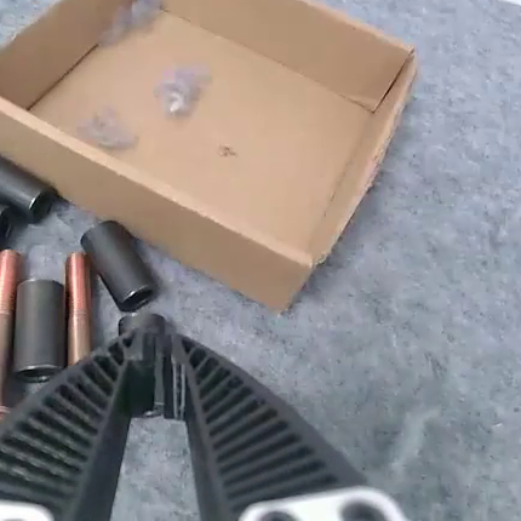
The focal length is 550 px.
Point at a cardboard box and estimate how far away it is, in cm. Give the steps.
Pixel: (247, 187)
Edges: (37, 22), (365, 190)
Size in pixels = √((365 − 37)² + (190 − 22)²) = 369 px
True size ≈ 16.7 cm
Depth = focal length × true size ÷ size in pixels = 550 × 16.7 ÷ 369 = 24.9 cm
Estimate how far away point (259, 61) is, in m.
0.320
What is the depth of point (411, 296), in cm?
23.7
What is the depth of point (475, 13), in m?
0.383
